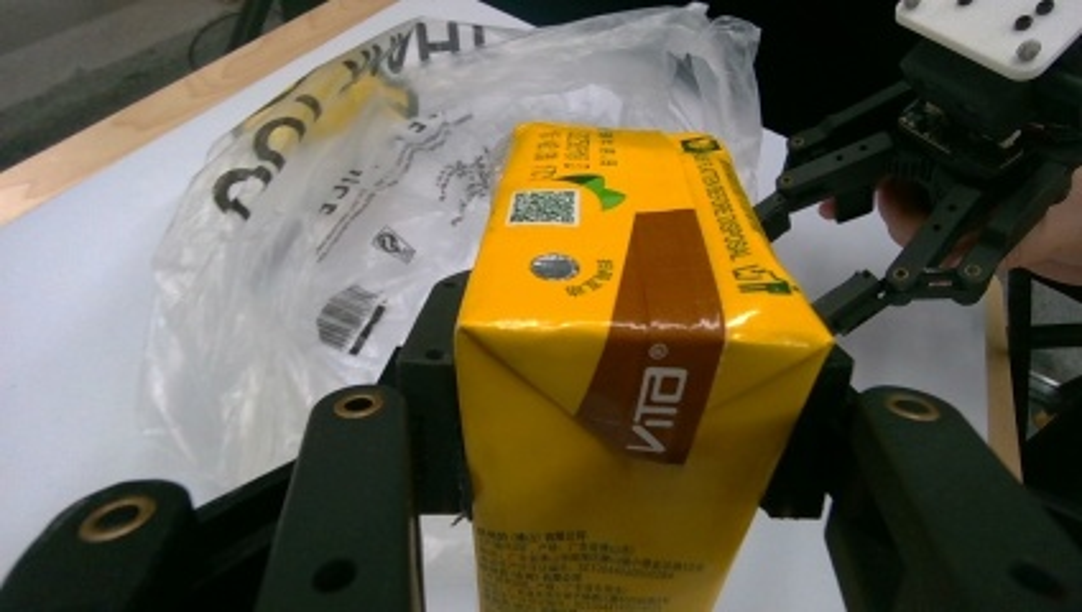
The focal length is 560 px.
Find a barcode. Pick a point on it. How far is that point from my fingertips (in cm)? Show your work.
Where the fingertips would meet: at (590, 316), depth ≈ 11.2 cm
Barcode: at (348, 312), depth ≈ 27.7 cm
Ahead = object depth − fingertip depth = 27.7 − 11.2 = 16.5 cm
Right of the fingertips ≈ -10.6 cm
Down from the fingertips ≈ 0.1 cm
Straight-line distance = √(ahead² + right² + down²) = √(16.5² + (-10.6)² + 0.1²) = 19.6 cm
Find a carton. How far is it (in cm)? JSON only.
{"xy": [639, 371], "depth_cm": 6.8}
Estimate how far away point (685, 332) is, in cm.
6.6
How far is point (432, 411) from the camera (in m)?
0.080
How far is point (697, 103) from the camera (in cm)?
33.5
